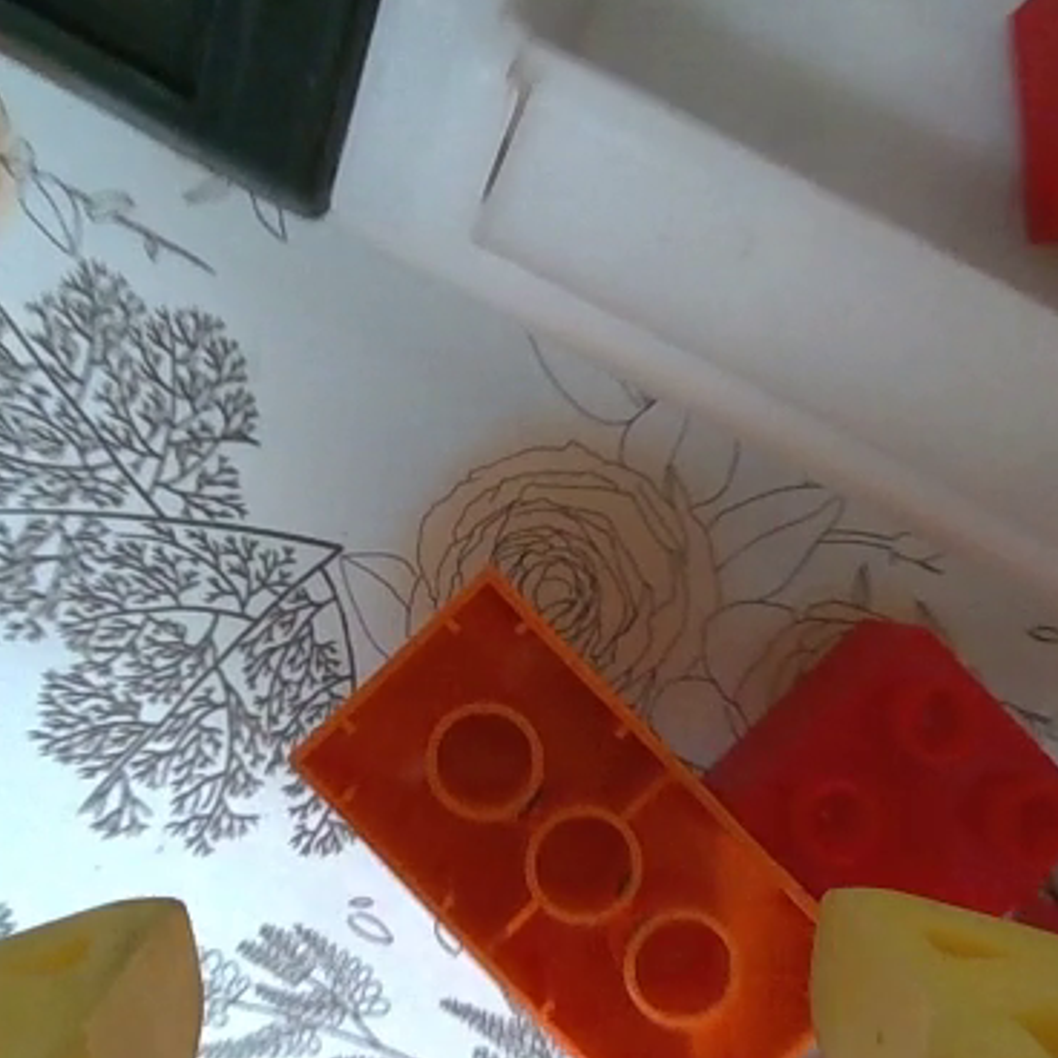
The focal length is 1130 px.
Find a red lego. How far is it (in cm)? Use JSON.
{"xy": [892, 777], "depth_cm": 12.8}
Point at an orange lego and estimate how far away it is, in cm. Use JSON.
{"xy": [490, 766], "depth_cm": 12.7}
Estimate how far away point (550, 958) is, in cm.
12.5
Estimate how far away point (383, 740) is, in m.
0.126
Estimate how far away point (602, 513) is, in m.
0.149
